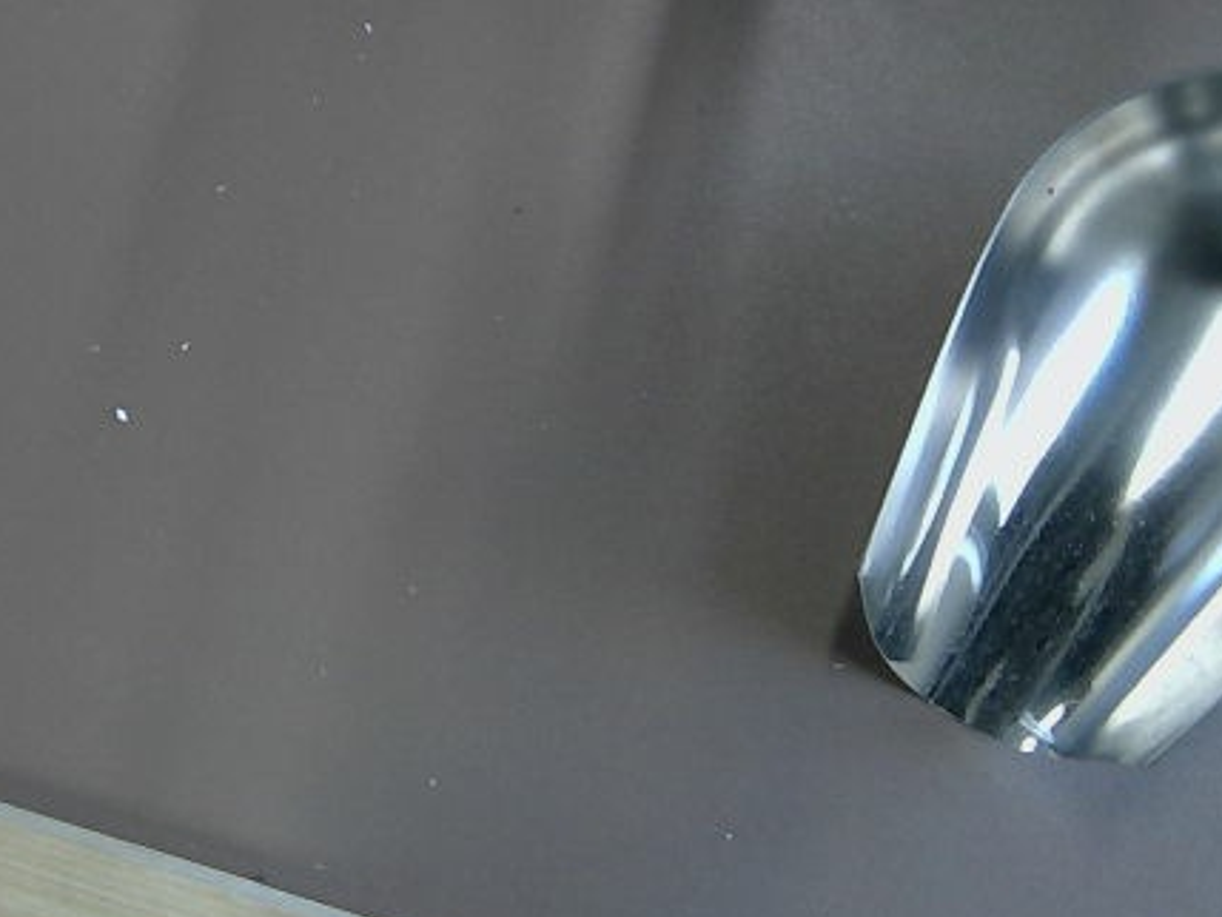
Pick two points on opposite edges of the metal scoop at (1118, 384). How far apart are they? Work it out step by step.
Physical size: about 13.3 cm
Endpoints: (1118, 106), (1118, 758)
Apparent size = 758 - 106 = 652 px
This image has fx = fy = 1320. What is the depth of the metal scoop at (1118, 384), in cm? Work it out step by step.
Depth = focal length * physical size / apparent size = 1320 * 13.3 / 652 = 26.9 cm
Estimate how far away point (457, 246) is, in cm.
33.1
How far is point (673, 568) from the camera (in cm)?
30.7
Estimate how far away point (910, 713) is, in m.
0.292
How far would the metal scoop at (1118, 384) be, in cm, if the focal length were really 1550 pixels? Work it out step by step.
Depth = focal length * physical size / apparent size = 1550 * 13.3 / 652 = 31.6 cm
